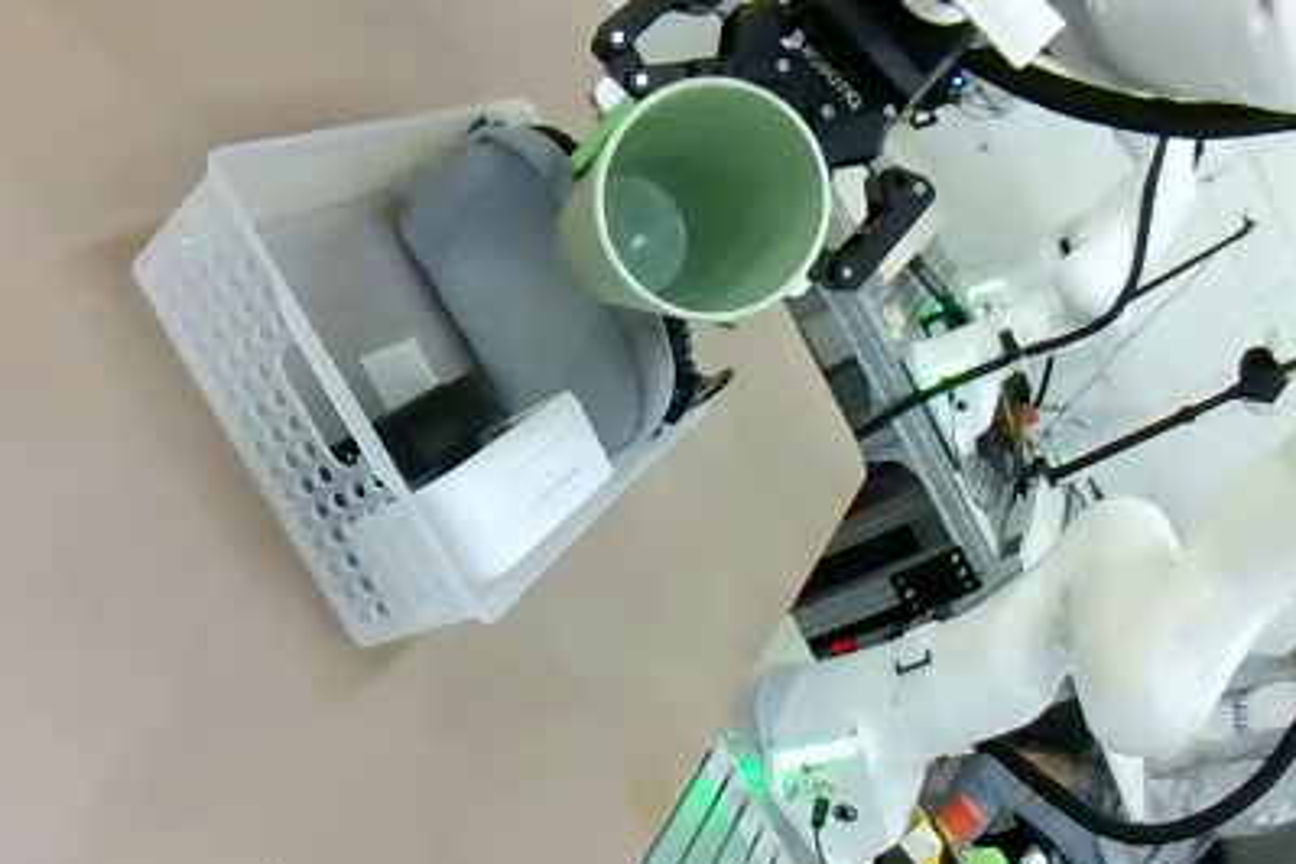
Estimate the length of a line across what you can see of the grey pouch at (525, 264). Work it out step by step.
Physical size: about 17.9 cm
Opposite edges: (458, 155), (635, 443)
Size in the image = sqrt((635 - 458)^2 + (443 - 155)^2) = 338 px
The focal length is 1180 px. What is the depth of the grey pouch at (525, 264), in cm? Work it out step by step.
Distance = focal length * physical size / size in the image = 1180 * 17.9 / 338 = 62.5 cm
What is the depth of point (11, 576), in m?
0.379
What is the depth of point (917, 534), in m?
2.052
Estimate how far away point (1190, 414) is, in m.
1.940
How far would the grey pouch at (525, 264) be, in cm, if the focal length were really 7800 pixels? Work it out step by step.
Distance = focal length * physical size / size in the image = 7800 * 17.9 / 338 = 413.1 cm
